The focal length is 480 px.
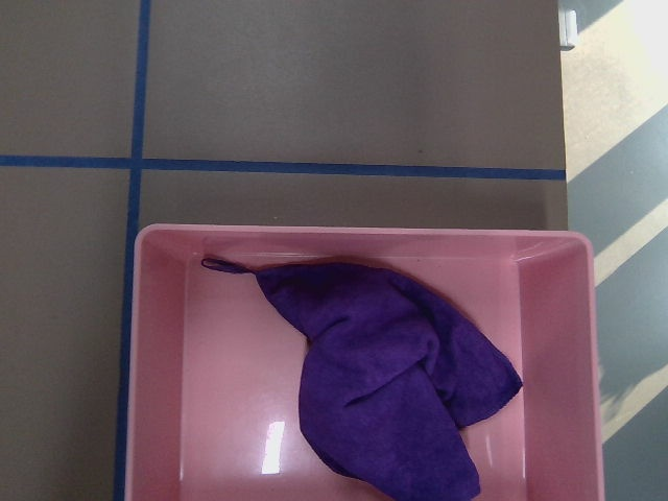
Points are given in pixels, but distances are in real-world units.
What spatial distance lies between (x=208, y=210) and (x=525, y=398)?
1.089 ft

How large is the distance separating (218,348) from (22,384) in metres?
0.170

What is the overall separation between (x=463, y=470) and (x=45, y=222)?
1.357 feet

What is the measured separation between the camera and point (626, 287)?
4.032ft

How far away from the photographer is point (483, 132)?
46.1 centimetres

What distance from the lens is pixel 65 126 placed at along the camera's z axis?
0.440 metres

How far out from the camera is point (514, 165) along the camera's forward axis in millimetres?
459

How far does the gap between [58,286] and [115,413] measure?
0.400 ft

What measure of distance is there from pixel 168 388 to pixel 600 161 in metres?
1.277

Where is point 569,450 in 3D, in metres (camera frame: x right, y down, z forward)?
(0.179, 0.154, 0.369)

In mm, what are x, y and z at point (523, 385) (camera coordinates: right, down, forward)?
(170, 123, 436)

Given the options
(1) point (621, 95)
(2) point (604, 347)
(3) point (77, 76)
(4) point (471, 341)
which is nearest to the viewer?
(4) point (471, 341)

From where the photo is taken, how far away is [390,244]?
385 millimetres

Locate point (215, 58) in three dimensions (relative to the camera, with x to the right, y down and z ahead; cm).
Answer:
(-11.3, -17.9, 45.4)

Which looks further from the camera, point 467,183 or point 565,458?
point 467,183

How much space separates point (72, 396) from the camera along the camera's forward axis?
16.34 inches

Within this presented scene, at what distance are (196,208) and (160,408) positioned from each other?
17.4cm

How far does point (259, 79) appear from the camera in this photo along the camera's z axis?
455mm

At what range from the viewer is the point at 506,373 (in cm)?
42.4

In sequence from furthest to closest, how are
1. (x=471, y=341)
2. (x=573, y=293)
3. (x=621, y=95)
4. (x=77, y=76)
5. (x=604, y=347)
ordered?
(x=621, y=95), (x=604, y=347), (x=77, y=76), (x=471, y=341), (x=573, y=293)

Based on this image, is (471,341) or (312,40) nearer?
(471,341)

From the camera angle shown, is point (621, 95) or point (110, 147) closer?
point (110, 147)

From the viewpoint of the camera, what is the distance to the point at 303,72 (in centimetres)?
45.8
